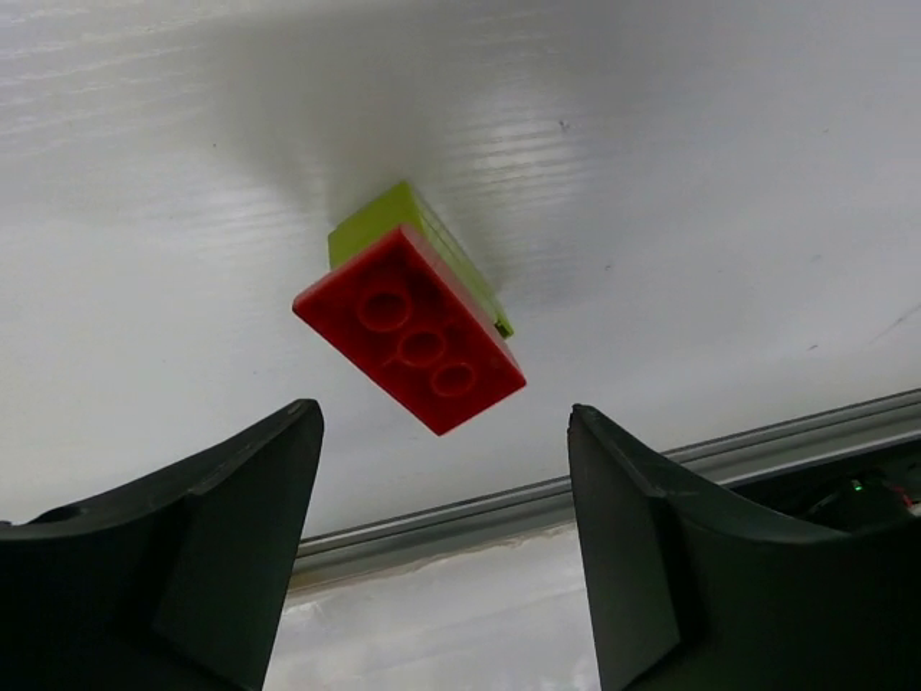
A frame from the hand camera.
To drag a cursor across this photo from the grey strip to the yellow-green lego near (397, 208), which way would you move the mouse, right or left?
(A) right
(B) left
=> (B)
Pulling a string tight with the grey strip as the anchor and the red lego near (395, 310) as the far end, which way does it stretch in the image, left or right?
(A) left
(B) right
=> (A)
Towing the grey strip and the red lego near (395, 310) away from the lens together, is the grey strip the trailing one?
(A) no
(B) yes
=> (A)
